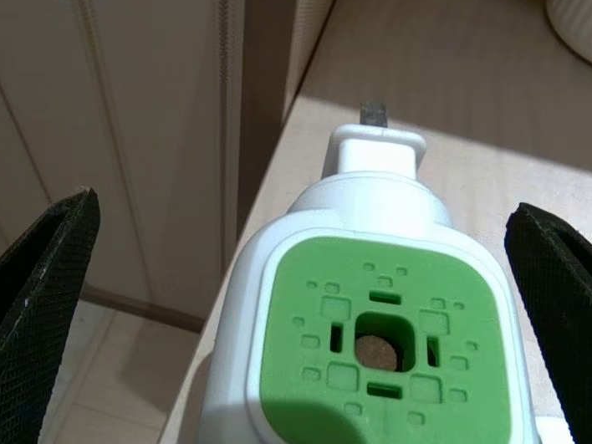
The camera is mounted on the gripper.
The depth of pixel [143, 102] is 22 in.
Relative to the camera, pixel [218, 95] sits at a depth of 21 in.
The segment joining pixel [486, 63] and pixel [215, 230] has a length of 21 in.
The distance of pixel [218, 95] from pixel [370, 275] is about 19 in.
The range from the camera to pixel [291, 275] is 3 in.
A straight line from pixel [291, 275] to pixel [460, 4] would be 10 in long.
